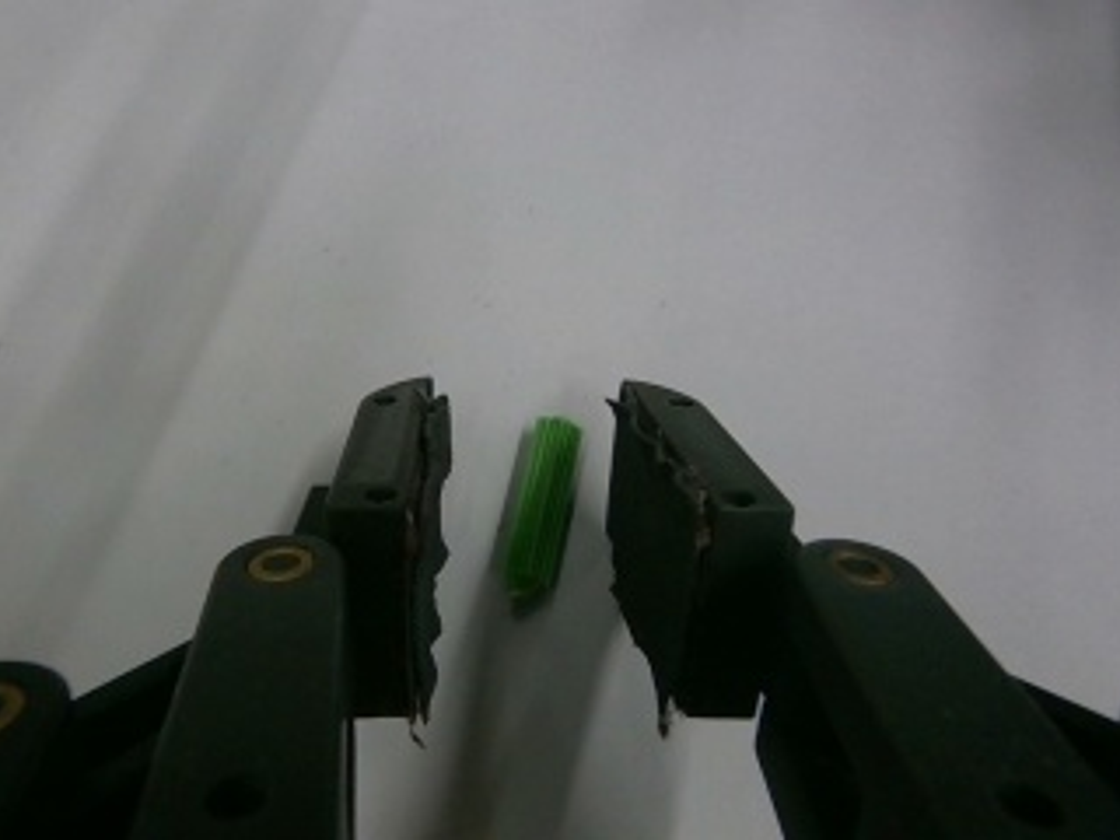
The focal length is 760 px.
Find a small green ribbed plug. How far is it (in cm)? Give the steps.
Position in the image: (540, 509)
Edge pixels: (516, 614), (558, 419)
Span in pixels = sqrt((558 - 516)^2 + (614 - 419)^2) = 199 px
True span ≈ 2.9 cm
Depth = focal length * true span / span in pixels = 760 * 2.9 / 199 = 11.1 cm
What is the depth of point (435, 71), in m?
0.14
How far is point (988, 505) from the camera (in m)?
0.12
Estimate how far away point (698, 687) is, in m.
0.07
